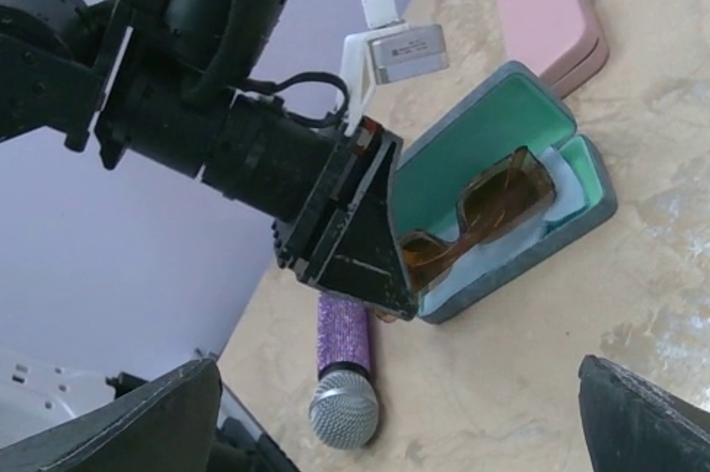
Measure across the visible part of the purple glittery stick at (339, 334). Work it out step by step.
Actual size: about 3.9 cm
Endpoints: (318, 334), (368, 334)
Size in pixels = 368 - 318 = 50 px
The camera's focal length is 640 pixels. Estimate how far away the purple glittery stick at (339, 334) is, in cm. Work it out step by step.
Depth = focal length * actual size / size in pixels = 640 * 3.9 / 50 = 49.9 cm
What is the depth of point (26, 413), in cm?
42.4
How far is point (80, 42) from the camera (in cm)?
29.5
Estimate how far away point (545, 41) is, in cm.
46.4
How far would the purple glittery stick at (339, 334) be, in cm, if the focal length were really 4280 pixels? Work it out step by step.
Depth = focal length * actual size / size in pixels = 4280 * 3.9 / 50 = 333.8 cm
